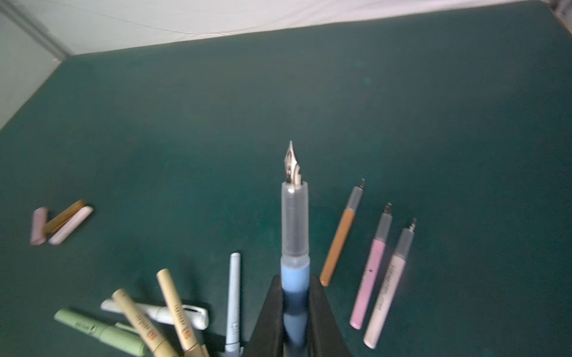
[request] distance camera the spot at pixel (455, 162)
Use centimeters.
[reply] 24.7 centimeters
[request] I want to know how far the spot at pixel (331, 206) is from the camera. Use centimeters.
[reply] 24.9 centimeters
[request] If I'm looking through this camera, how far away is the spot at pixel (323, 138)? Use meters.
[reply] 0.298 meters
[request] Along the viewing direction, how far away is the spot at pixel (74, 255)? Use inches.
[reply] 11.2 inches
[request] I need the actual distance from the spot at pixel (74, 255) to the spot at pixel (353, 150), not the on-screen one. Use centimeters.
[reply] 41.7 centimeters
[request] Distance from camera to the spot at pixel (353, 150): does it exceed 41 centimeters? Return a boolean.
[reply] False
